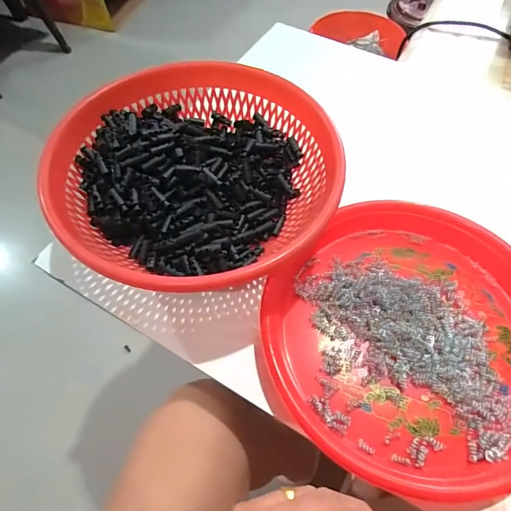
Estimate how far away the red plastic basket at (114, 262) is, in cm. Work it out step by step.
Edges: (36, 176), (346, 176)
True size ~ 30.0 cm
Apparent size = 346 - 36 = 310 px
Focal length ~ 380 px
Depth = focal length * true size / apparent size = 380 * 30.0 / 310 = 36.8 cm
